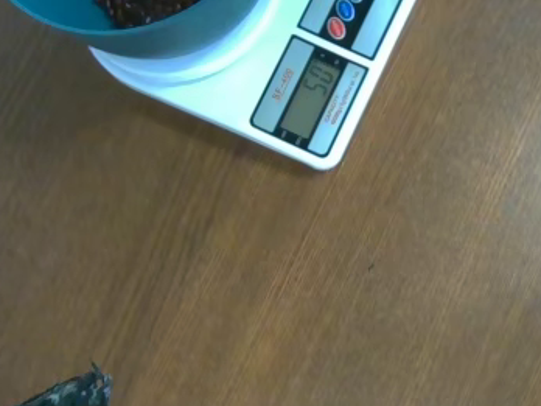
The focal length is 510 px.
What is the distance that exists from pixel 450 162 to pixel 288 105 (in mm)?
113

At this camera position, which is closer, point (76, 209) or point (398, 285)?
point (398, 285)

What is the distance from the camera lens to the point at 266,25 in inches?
13.59

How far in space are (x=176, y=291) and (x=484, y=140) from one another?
0.228 metres

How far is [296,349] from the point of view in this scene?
0.319m

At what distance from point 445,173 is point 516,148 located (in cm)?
5.0

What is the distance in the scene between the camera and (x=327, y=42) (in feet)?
1.111

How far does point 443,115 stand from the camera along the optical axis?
0.330 meters

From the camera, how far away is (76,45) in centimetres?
40.5

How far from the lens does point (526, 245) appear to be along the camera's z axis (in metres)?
0.300

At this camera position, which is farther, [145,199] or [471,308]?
[145,199]

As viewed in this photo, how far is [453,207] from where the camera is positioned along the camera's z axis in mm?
316

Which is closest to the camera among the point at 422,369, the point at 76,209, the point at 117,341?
the point at 422,369

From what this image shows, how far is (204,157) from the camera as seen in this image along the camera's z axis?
1.187 ft

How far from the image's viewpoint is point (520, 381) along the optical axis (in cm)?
28.4

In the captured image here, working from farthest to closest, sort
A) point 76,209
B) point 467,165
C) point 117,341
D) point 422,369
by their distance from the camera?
point 76,209 → point 117,341 → point 467,165 → point 422,369

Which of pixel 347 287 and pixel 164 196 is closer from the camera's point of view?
pixel 347 287

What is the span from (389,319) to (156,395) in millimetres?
158

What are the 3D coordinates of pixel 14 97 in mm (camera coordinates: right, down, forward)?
(-185, -77, 407)

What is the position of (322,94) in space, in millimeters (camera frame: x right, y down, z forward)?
(35, -71, 334)

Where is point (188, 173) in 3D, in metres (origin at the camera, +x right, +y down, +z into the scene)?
(-0.054, -0.020, 0.362)

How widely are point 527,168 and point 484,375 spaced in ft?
0.446

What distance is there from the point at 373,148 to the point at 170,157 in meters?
0.141
